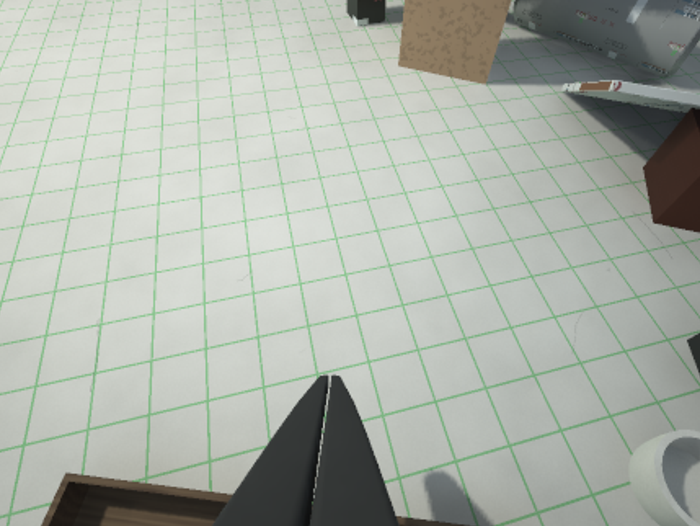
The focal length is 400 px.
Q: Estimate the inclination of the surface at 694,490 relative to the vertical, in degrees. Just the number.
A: 90
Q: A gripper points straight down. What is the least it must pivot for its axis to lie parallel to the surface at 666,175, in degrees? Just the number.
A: 0
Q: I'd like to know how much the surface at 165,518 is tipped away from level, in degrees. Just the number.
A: 0
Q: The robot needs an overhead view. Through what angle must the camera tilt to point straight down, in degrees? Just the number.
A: 32
